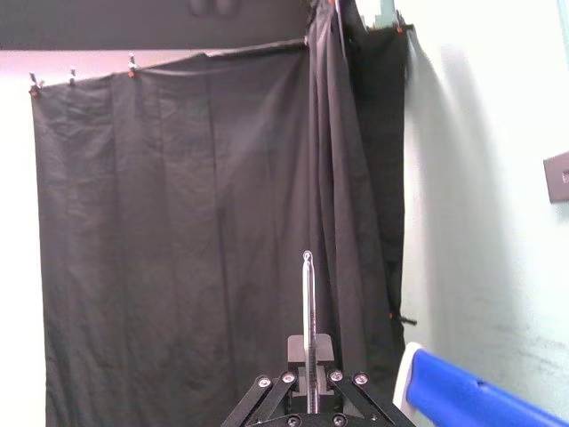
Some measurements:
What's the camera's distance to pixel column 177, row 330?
1.20 meters
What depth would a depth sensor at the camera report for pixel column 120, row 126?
1.31 meters
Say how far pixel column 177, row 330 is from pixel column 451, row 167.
1.03 meters
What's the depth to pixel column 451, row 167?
1.02 meters
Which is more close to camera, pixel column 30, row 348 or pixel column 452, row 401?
Pixel column 452, row 401
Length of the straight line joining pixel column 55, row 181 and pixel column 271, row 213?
0.84 meters
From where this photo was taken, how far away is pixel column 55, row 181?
1.32 meters
